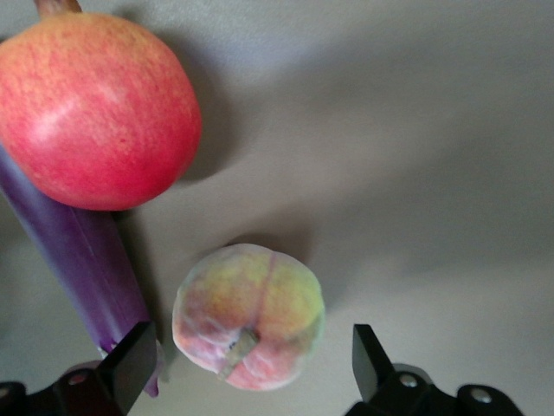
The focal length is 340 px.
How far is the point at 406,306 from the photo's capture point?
0.719 feet

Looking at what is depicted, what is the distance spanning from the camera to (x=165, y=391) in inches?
10.76

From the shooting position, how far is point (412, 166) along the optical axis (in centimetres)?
18.1

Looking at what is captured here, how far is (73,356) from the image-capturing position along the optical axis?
26.3 centimetres

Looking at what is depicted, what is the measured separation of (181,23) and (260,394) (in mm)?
262

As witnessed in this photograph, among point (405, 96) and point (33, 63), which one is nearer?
point (33, 63)

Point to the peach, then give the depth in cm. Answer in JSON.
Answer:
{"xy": [248, 316], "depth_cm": 15.0}

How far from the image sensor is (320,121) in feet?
0.57

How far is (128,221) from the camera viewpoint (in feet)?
0.69

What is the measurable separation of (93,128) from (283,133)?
0.09m

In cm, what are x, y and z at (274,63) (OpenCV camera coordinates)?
(-0.2, -7.2, 16.5)

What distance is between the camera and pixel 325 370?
0.819 feet

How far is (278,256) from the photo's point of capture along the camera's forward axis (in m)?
0.18

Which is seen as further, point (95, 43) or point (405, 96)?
point (405, 96)

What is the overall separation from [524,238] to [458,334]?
7.8cm

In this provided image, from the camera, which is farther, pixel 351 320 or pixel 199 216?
pixel 351 320

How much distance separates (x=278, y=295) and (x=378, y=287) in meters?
0.09

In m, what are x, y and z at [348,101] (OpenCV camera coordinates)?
(0.035, -0.054, 0.169)
